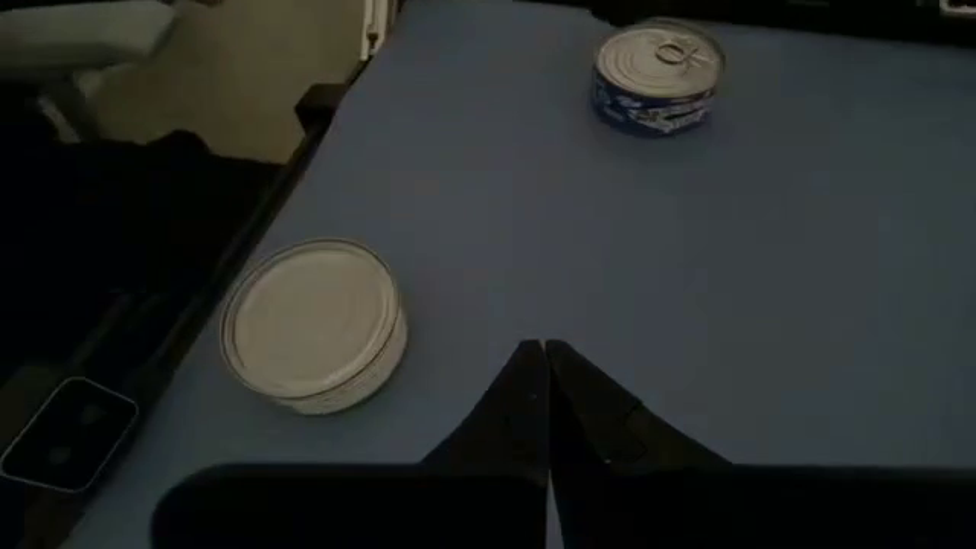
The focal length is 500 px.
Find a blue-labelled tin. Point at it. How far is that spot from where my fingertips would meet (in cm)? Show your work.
Where the fingertips would meet: at (540, 362), depth ≈ 10.9 cm
Blue-labelled tin: at (659, 66), depth ≈ 31.7 cm
Ahead = object depth - fingertip depth = 31.7 - 10.9 = 20.8 cm
Right of the fingertips ≈ 9.7 cm
Down from the fingertips ≈ -15.5 cm
Distance = sqrt(ahead^2 + right^2 + down^2) = sqrt(20.8^2 + 9.7^2 + (-15.5)^2) = 27.7 cm
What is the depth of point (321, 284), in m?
0.24
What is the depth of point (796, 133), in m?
0.32
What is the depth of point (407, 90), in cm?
36.9
